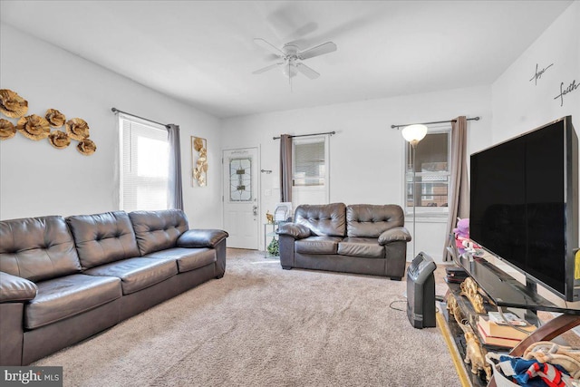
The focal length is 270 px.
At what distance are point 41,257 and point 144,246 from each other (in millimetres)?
944

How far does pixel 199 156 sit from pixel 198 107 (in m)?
0.88

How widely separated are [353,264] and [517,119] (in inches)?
103

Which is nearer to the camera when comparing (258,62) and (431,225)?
(258,62)

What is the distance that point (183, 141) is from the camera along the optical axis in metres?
4.63

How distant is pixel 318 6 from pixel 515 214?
207 cm

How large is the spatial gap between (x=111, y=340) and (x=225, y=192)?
3.77 meters

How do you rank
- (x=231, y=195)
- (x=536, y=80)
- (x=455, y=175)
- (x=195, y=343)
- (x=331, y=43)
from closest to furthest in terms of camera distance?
(x=195, y=343), (x=331, y=43), (x=536, y=80), (x=455, y=175), (x=231, y=195)

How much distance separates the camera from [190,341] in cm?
197

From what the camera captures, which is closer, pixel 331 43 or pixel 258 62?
pixel 331 43

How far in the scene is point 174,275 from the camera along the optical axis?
275 centimetres

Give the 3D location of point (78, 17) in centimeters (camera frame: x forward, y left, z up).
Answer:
(235, 185, 153)

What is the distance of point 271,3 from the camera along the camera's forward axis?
2.18 meters

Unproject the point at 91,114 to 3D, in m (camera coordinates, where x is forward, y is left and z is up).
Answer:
(3.16, 2.33, 0.93)

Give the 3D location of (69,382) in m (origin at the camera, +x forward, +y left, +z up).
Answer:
(1.53, 1.25, -1.07)

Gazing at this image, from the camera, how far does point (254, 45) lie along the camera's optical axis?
2.80 m

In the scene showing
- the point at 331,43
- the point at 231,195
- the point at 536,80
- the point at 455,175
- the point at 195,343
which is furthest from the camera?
the point at 231,195

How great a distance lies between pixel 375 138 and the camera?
4.53 meters

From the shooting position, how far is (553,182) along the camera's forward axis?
111 cm

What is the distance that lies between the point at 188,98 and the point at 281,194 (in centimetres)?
225

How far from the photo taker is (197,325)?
86.6 inches

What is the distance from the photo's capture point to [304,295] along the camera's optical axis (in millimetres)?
2865

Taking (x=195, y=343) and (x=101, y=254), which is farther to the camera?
(x=101, y=254)
